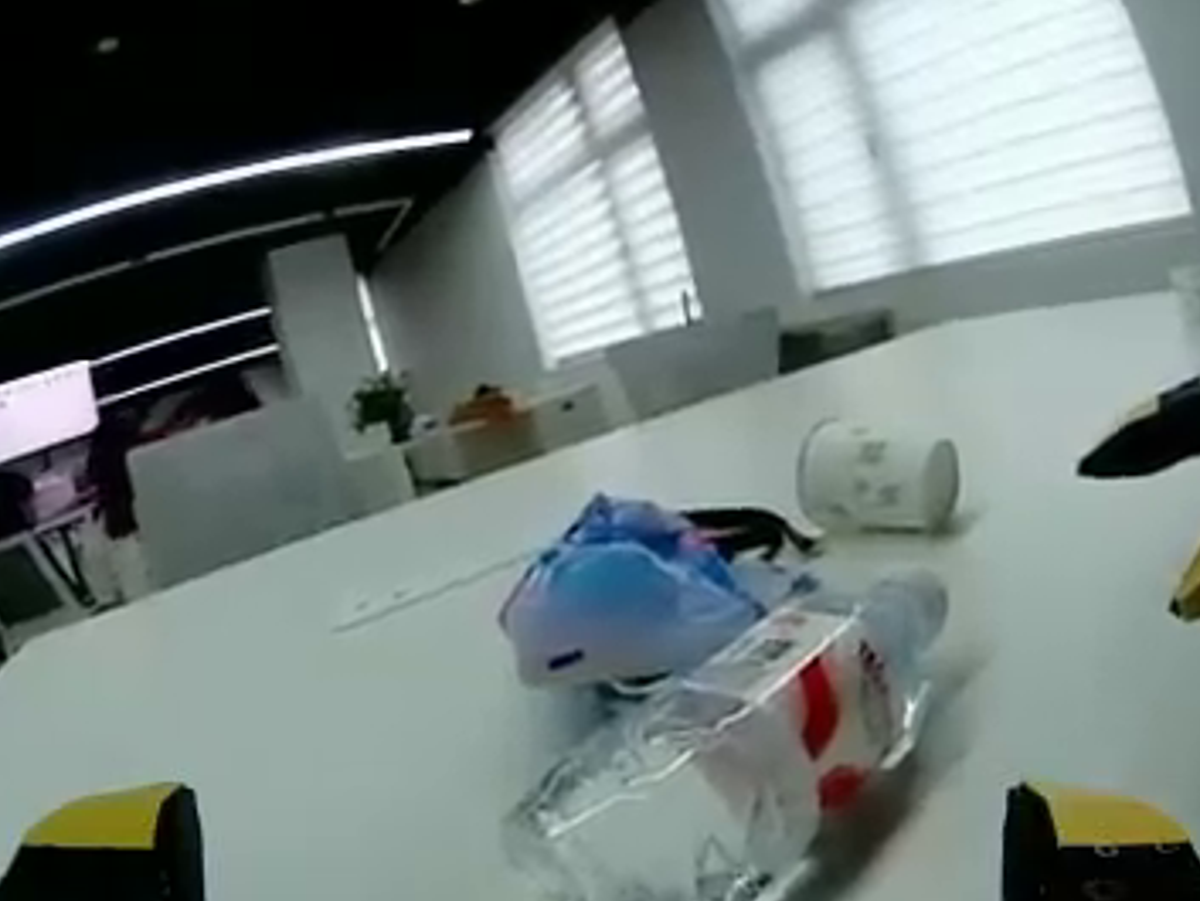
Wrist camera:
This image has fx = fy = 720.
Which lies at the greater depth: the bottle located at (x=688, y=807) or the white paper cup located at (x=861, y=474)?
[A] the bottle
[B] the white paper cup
[B] the white paper cup
